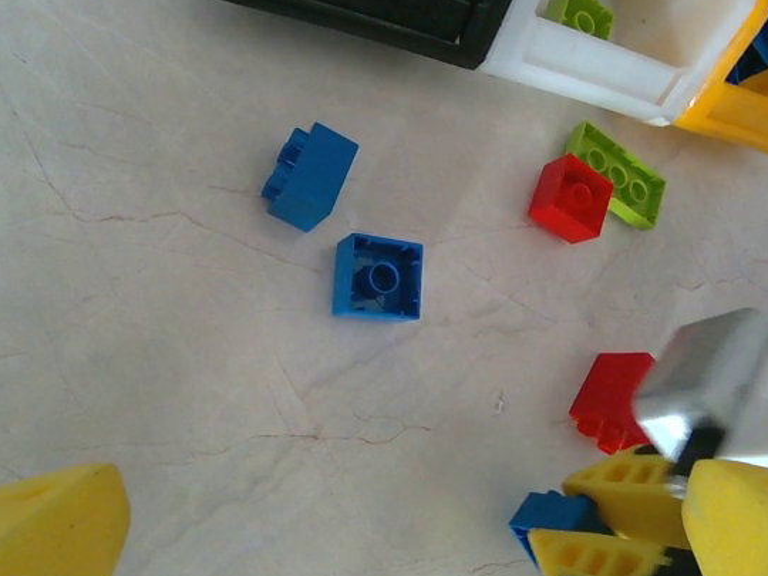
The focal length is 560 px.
<question>Sweeping your eyes across the image from right to left, which do you reach first, the blue lego near (302, 189) or the lime green brick near (637, 182)?
a) the blue lego b) the lime green brick</question>
<answer>b</answer>
<question>If this photo were cropped to just its left half, would most of the lime green brick near (637, 182) survive the crop?
a) no b) yes</question>
<answer>a</answer>
